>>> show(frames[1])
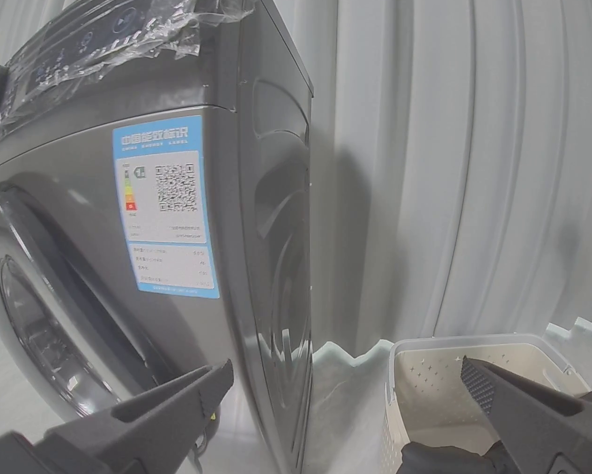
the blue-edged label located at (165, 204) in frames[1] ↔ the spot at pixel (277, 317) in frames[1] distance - 17.2 cm
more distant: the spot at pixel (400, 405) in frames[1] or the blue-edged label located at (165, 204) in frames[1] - The spot at pixel (400, 405) in frames[1]
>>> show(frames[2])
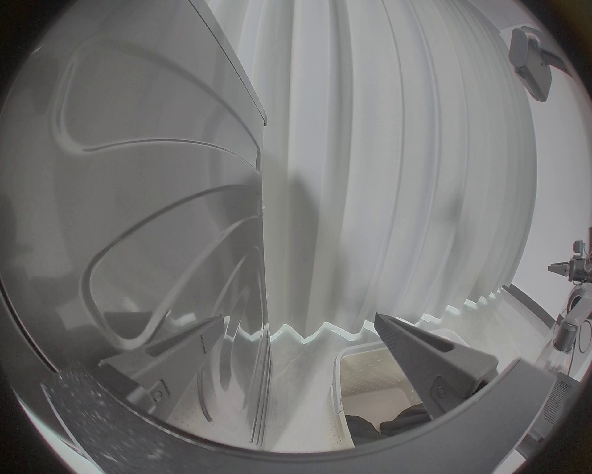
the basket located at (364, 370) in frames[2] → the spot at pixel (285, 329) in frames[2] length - 45.7 cm
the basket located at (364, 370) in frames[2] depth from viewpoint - 33.4 cm
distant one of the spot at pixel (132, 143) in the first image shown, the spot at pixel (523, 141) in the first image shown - The spot at pixel (523, 141) in the first image shown
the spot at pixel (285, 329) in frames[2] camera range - 71.6 cm
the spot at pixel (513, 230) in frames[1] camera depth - 62.2 cm
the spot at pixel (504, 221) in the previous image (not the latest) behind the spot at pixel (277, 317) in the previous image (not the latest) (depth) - 29.4 cm
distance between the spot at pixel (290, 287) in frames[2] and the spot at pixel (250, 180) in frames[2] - 50.6 cm
